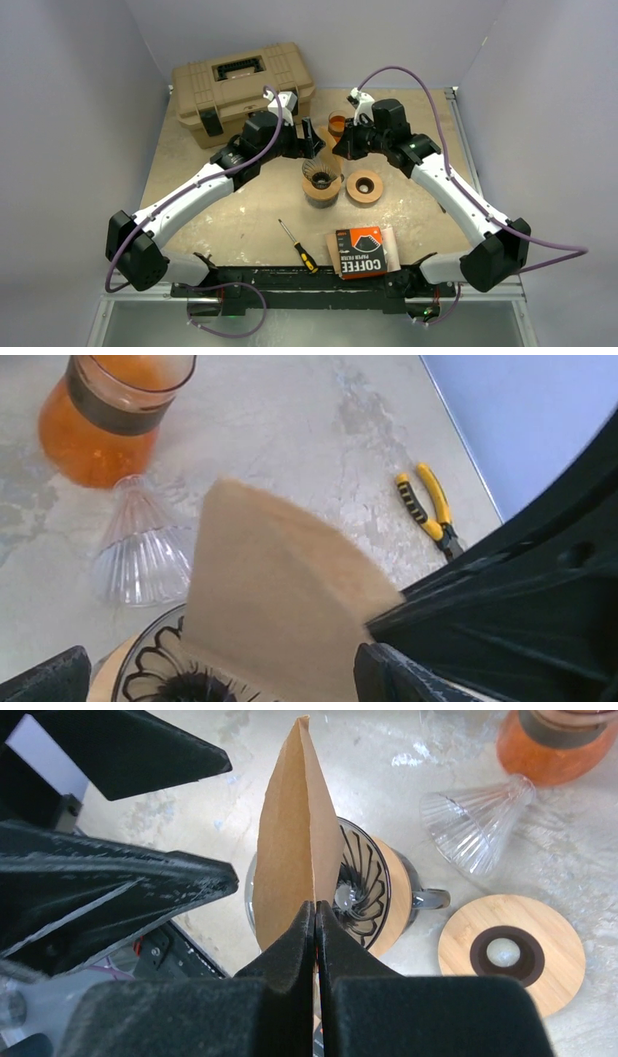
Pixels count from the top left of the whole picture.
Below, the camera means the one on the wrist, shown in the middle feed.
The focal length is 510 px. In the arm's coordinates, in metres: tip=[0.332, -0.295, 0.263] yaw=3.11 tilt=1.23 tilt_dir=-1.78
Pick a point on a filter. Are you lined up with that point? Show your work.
Filter: pixel (282, 599)
Spot straight below the gripper: (137, 688)
Error right in the image: about 0.030 m
Error up in the image: about 0.025 m
Image right, in the arm's axes = (cos(yaw), sin(yaw)) = (cos(3.11), sin(3.11)) = (-1.000, 0.032)
Image up, in the arm's axes = (-sin(yaw), cos(yaw)) = (-0.032, -1.000)
Move = error right * image right + error up * image up = 0.030 * (-1.000, 0.032) + 0.025 * (-0.032, -1.000) = (-0.031, -0.024) m
Goal = tip + move = (0.332, -0.295) + (-0.031, -0.024) = (0.301, -0.319) m
Distance to move = sqrt((-0.031)^2 + (-0.024)^2) = 0.039 m
Lined up (within 0.02 m)? 0.039 >= 0.02, so no
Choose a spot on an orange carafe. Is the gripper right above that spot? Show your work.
Orange carafe: pixel (116, 394)
Spot straight below the gripper: (137, 688)
Error right in the image: about -0.020 m
Error up in the image: about 0.173 m
Image right, in the arm's axes = (cos(yaw), sin(yaw)) = (cos(3.11), sin(3.11)) = (-1.000, 0.032)
Image up, in the arm's axes = (-sin(yaw), cos(yaw)) = (-0.032, -1.000)
Move = error right * image right + error up * image up = -0.020 * (-1.000, 0.032) + 0.173 * (-0.032, -1.000) = (0.014, -0.174) m
Goal = tip + move = (0.332, -0.295) + (0.014, -0.174) = (0.346, -0.469) m
Distance to move = sqrt(0.014^2 + (-0.174)^2) = 0.175 m
Lined up (within 0.02 m)? 0.175 >= 0.02, so no
